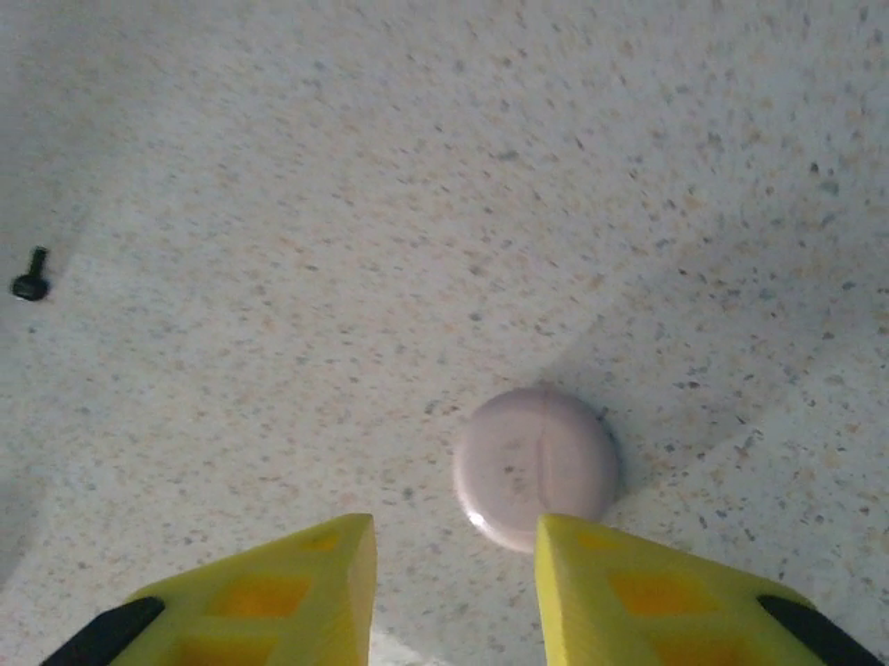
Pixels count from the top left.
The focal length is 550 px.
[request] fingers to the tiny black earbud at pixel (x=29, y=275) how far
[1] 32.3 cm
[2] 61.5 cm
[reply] 1
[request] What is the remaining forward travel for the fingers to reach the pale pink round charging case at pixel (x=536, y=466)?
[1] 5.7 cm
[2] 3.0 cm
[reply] 1
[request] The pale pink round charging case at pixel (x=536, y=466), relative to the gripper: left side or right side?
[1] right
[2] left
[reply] 1
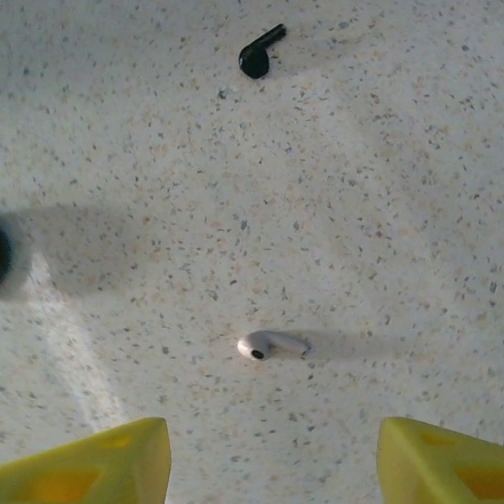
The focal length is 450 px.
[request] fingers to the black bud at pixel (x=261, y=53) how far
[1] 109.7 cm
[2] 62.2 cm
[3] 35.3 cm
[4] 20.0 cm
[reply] 4
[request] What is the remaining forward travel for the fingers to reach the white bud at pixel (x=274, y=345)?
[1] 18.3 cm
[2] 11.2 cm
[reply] 2
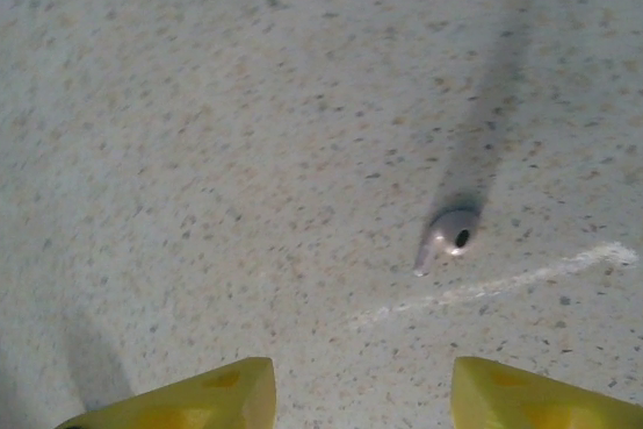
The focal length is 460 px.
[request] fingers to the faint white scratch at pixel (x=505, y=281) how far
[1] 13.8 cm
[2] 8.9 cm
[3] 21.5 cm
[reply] 2
